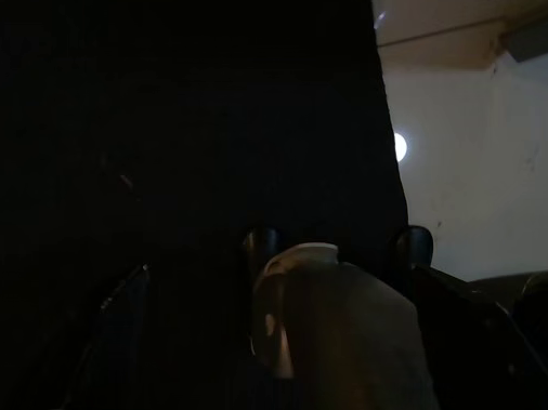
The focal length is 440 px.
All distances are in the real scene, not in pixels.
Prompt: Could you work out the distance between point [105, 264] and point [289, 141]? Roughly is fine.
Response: 32 centimetres

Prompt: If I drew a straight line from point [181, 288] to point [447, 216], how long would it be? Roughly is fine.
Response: 42 centimetres

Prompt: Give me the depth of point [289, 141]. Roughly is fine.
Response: 64 centimetres

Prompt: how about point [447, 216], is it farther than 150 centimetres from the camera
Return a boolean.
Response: false

